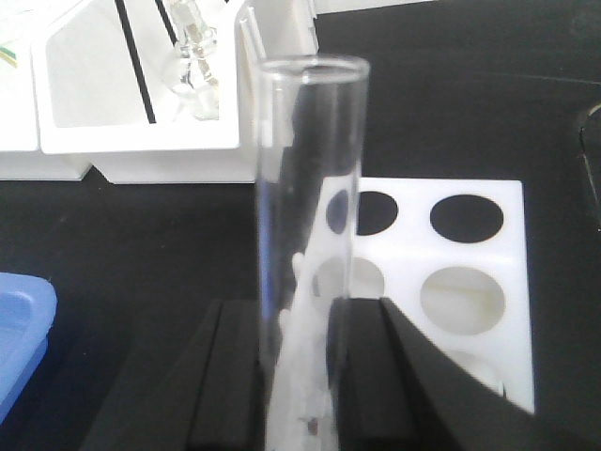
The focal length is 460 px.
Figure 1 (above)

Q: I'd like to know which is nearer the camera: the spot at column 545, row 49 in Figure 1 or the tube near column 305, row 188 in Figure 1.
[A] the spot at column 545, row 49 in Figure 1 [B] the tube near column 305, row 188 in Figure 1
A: B
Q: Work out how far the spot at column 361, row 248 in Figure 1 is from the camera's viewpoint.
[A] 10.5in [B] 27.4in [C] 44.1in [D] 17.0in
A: A
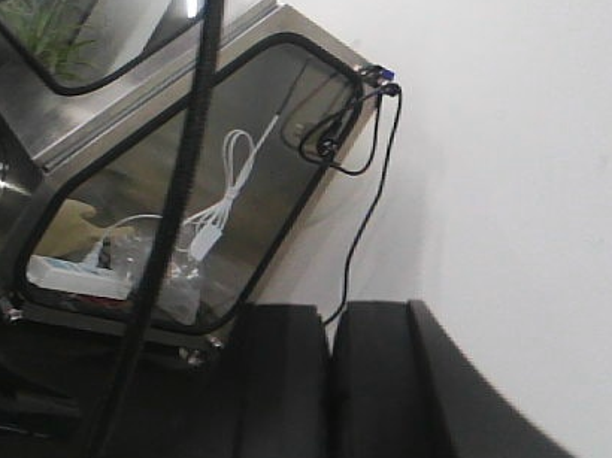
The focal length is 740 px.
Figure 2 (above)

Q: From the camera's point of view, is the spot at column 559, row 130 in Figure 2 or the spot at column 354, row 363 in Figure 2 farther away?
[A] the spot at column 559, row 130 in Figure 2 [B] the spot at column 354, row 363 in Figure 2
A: A
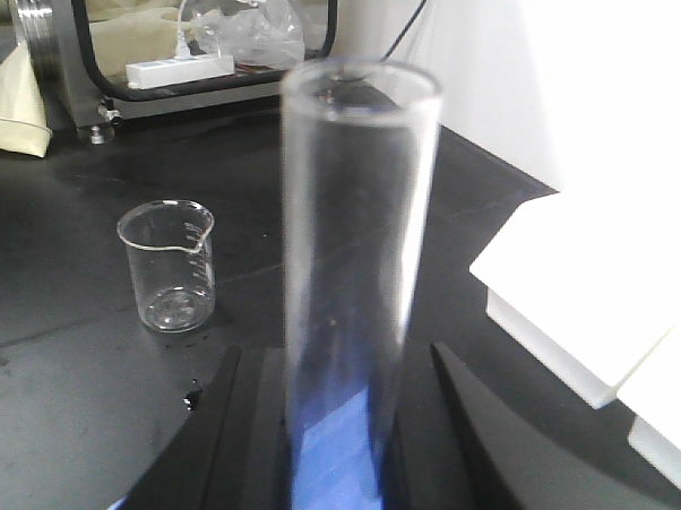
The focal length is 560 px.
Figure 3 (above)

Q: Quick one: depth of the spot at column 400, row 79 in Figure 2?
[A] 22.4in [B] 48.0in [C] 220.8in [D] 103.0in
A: B
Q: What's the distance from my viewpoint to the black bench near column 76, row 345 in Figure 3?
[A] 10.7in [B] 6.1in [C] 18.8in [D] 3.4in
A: C
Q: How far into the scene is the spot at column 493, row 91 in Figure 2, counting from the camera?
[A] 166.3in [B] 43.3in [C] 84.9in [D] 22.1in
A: B
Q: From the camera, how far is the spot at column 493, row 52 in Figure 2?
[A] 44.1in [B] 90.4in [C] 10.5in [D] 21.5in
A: A
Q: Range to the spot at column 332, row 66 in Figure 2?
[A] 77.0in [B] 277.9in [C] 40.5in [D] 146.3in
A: C
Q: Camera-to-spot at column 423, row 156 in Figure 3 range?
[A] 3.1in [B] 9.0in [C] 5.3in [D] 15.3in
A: A
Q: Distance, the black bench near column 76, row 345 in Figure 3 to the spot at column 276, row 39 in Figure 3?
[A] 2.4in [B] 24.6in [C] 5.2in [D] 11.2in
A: B
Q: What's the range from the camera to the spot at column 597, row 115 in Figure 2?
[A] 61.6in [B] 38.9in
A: B
